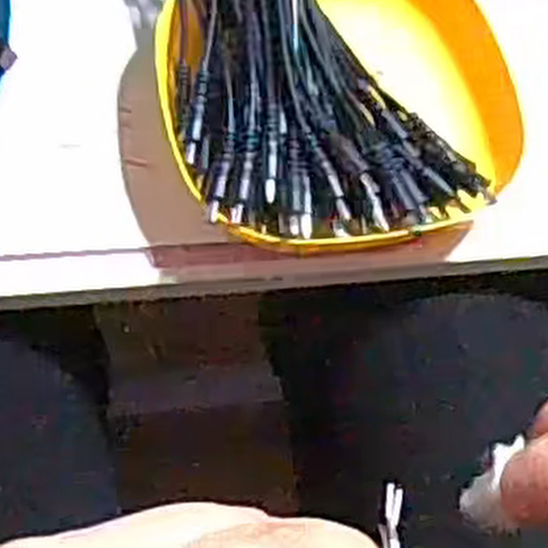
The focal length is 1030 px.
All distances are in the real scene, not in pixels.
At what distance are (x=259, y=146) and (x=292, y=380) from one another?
0.146m

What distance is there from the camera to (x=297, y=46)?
0.402 meters

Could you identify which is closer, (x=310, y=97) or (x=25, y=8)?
(x=310, y=97)

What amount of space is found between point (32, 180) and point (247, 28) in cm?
10.7

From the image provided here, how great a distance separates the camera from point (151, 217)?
1.342 feet

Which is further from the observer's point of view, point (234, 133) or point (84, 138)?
point (84, 138)

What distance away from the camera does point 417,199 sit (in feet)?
1.276

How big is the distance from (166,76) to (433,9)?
0.118 m

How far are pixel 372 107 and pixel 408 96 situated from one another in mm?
33

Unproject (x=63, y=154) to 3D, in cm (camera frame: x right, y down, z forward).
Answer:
(-8.6, -4.9, 42.4)

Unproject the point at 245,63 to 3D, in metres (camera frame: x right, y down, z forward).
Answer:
(-0.011, -0.081, 0.395)

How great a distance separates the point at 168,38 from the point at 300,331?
14.9cm

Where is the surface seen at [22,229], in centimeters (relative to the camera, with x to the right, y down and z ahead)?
(-9.9, -1.8, 40.7)

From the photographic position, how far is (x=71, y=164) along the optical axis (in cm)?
42.2

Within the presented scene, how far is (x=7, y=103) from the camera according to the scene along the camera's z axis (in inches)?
17.01

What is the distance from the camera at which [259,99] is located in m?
0.388

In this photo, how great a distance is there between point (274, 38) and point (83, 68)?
0.300ft

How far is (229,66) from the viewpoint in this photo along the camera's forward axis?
1.298 feet

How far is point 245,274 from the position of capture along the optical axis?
15.96 inches

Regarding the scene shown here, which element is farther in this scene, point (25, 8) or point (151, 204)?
point (25, 8)

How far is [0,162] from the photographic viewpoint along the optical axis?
1.383 feet
